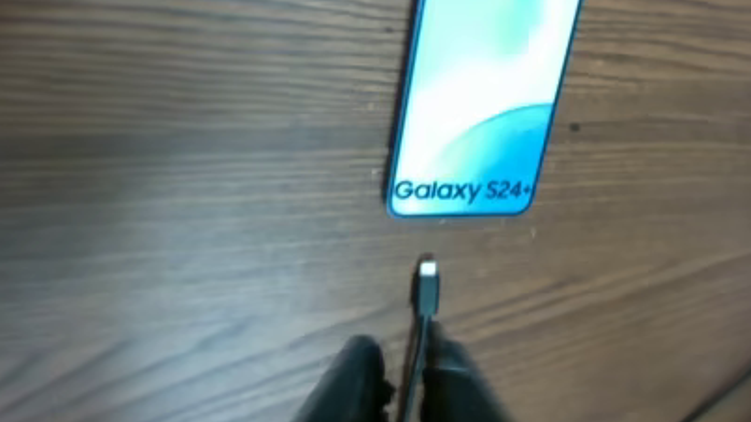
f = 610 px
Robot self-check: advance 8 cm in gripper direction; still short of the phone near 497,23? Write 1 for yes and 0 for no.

1

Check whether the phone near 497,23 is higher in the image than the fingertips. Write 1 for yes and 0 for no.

1.

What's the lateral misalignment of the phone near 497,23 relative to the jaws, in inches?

Best guess: 1.4 in right.

